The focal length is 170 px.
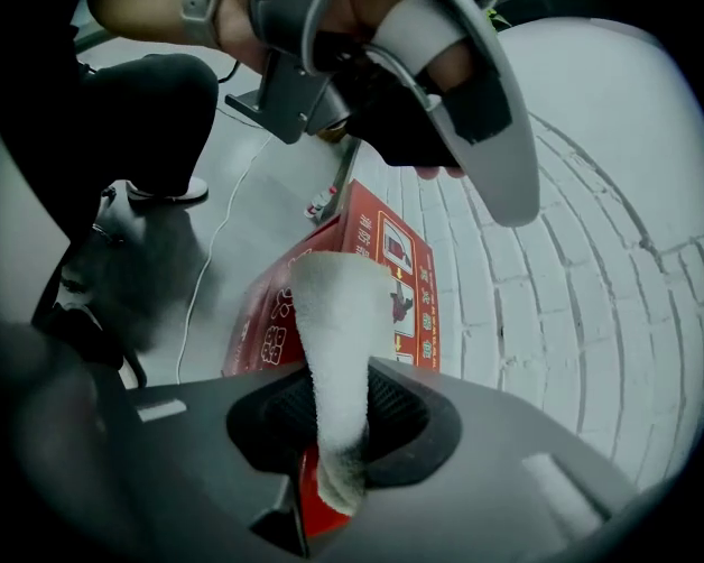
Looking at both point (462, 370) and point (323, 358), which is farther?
point (462, 370)

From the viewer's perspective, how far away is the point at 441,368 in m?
0.25

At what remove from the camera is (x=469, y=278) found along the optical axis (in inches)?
10.94

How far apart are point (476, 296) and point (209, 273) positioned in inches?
29.37

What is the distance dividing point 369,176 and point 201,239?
796mm

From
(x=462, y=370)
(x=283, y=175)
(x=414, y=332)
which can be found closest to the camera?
(x=414, y=332)

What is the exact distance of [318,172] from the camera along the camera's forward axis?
956 mm

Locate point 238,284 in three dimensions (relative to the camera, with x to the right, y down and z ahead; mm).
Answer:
(-413, 13, 545)

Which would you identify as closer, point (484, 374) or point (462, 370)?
point (484, 374)

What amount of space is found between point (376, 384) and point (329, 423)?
3.3 cm

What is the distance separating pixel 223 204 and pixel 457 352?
2.844 ft

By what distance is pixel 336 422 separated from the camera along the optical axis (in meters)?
0.07

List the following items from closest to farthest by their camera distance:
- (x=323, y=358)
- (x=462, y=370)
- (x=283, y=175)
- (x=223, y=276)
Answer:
(x=323, y=358) → (x=462, y=370) → (x=223, y=276) → (x=283, y=175)

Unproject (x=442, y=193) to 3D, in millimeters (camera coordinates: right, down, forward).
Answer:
(246, -238, 395)

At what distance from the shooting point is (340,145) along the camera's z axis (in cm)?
120.3

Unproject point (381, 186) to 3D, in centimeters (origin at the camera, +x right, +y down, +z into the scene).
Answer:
(12.4, -39.3, 63.7)

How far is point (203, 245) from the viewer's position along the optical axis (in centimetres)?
47.7

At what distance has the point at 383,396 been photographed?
0.251 feet

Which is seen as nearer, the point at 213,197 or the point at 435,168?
the point at 435,168

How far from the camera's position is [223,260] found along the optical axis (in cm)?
52.1

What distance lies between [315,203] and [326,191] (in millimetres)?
87

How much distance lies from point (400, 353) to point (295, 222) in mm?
779

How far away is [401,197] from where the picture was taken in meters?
0.52
